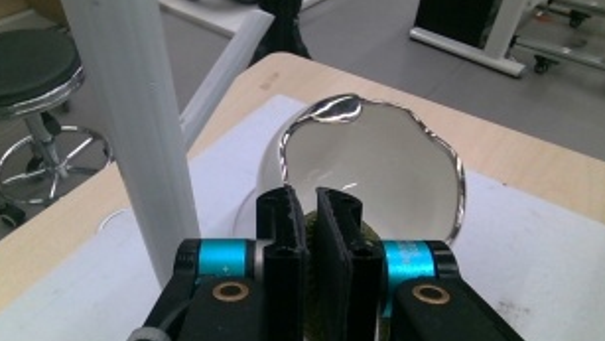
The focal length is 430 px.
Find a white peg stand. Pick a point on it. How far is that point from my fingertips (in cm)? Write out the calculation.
Where the fingertips would meet: at (300, 233), depth: about 11.4 cm
White peg stand: at (133, 107), depth: about 10.6 cm
Ahead = object depth - fingertip depth = 10.6 - 11.4 = -0.8 cm
Right of the fingertips: about -4.2 cm
Down from the fingertips: about -3.2 cm
Straight-line distance = sqrt(ahead^2 + right^2 + down^2) = sqrt((-0.8)^2 + (-4.2)^2 + (-3.2)^2) = 5.3 cm
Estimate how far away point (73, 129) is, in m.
1.27
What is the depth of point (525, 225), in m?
0.36
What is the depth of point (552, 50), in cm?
172.9
